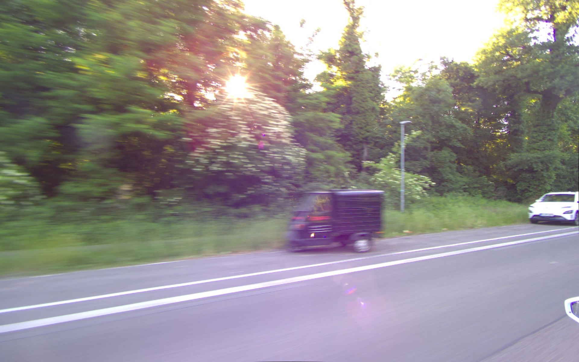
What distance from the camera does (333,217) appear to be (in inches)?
300

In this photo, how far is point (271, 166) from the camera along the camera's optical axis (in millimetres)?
12992

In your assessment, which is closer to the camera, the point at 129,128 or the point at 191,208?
the point at 129,128

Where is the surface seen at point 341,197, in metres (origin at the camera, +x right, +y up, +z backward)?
(1.25, -0.34, -7.41)

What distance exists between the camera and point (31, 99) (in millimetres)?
11515

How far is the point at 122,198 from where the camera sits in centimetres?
1093

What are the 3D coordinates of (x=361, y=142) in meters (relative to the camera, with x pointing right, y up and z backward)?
(6.24, 3.49, -26.64)

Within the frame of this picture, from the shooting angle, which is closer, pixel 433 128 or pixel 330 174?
pixel 330 174

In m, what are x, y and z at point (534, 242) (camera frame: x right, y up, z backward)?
(7.13, -1.66, -8.71)

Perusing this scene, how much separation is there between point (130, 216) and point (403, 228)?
9.86 meters

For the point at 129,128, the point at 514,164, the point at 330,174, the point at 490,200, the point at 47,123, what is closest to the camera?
the point at 129,128

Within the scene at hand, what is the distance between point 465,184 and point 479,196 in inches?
54.5

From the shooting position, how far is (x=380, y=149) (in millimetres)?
24834

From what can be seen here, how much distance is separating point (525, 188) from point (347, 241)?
27.2 meters

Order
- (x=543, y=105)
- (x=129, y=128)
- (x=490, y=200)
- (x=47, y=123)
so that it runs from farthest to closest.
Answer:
(x=543, y=105) > (x=490, y=200) > (x=47, y=123) > (x=129, y=128)

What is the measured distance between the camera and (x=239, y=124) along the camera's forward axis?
1032cm

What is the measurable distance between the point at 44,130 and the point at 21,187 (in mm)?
1993

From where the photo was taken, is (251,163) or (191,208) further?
(191,208)

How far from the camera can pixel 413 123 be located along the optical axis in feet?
83.2

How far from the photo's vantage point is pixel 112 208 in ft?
34.6

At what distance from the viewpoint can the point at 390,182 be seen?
60.2ft

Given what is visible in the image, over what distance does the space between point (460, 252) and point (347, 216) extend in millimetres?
2865

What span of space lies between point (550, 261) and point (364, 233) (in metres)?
3.85
